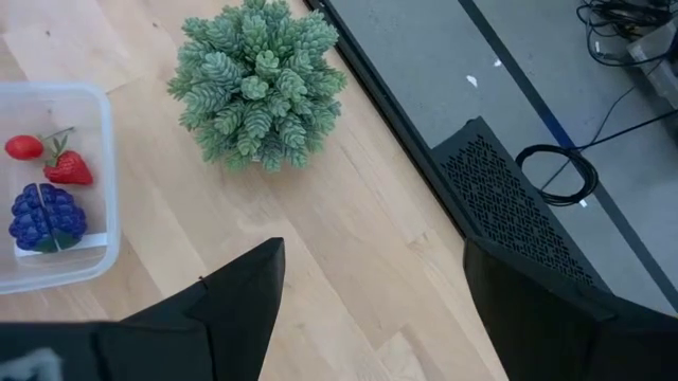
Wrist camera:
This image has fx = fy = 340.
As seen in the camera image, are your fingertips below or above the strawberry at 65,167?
In the camera image, the fingertips are below the strawberry at 65,167.
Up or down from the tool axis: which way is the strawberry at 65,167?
Move down.
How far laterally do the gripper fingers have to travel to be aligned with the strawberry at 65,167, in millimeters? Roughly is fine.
Approximately 261 mm left.
